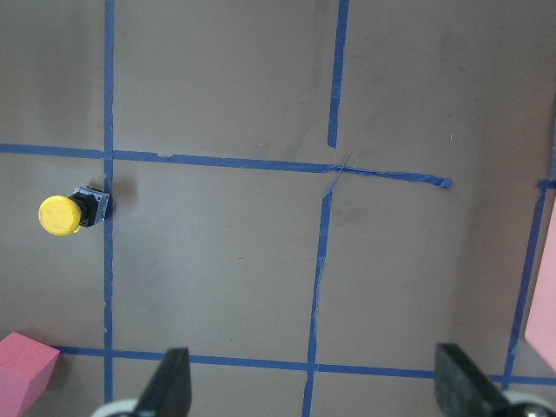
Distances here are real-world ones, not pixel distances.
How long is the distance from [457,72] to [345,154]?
14.3 centimetres

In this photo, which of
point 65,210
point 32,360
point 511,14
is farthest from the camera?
point 32,360

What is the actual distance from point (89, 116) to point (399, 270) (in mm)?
381

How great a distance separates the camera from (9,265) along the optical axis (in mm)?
460

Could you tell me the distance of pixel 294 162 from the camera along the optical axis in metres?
0.439

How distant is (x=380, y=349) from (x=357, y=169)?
21.3 cm

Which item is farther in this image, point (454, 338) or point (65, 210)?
point (454, 338)

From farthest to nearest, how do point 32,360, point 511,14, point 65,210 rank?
point 32,360 > point 511,14 > point 65,210

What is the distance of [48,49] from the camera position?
42.1 cm

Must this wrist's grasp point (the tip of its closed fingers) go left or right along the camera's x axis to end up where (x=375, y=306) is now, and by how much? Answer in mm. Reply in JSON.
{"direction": "right", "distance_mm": 99}

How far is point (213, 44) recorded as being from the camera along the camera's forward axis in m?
0.420

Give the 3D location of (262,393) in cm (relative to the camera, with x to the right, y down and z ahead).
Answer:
(-2.0, 22.0, 48.3)

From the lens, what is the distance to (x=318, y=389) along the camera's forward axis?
0.482 metres

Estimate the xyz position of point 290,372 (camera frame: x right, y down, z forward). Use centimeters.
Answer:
(1.3, 19.3, 47.8)

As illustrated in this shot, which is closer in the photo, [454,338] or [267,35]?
[267,35]

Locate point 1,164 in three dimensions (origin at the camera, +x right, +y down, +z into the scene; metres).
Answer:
(-0.306, -0.050, 0.442)

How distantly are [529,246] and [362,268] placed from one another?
0.189 m

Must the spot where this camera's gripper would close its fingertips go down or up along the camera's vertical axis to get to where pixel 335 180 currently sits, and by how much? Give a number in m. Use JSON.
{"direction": "up", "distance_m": 0.090}

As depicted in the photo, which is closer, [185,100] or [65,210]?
[65,210]

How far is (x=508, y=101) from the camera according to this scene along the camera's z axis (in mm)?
427

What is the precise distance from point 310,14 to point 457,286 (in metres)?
0.338

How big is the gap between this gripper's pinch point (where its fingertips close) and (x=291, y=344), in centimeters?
32.7

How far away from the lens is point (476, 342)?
1.544 feet

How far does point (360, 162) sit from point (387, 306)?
0.169m

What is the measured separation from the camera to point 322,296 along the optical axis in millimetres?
463

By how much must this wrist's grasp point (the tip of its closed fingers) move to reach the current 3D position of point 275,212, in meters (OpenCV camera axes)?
(-0.016, -0.055, 0.287)

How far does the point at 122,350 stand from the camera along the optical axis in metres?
0.476
